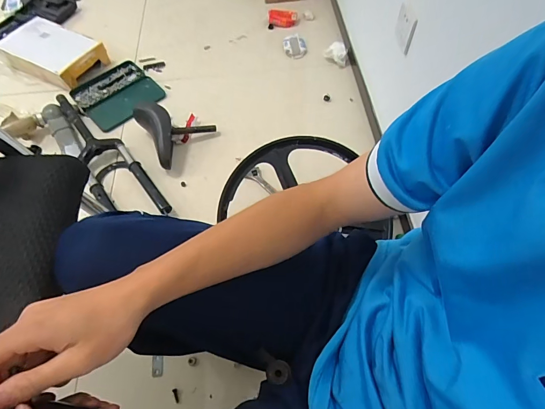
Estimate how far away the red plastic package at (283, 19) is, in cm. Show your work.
Edge pixels: (268, 17), (297, 20)
Actual size ≈ 11.6 cm
Apparent size = √((297 - 268)² + (20 - 17)²) = 29 px
Focal length ≈ 350 px
Depth = focal length × actual size / apparent size = 350 × 11.6 / 29 = 140.0 cm
